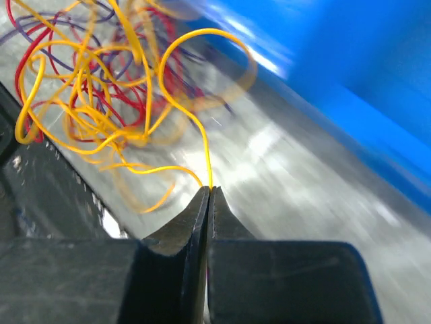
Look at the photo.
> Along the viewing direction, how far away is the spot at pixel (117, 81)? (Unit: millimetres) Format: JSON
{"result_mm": 201}
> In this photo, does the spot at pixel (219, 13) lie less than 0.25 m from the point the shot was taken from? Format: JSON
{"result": true}
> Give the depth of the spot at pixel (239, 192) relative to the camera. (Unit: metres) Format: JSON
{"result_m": 0.182}
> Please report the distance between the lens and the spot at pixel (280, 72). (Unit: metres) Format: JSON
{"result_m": 0.123}
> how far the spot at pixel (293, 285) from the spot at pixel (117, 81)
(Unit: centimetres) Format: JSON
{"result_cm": 20.5}
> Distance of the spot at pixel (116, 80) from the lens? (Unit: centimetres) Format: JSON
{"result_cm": 20.1}
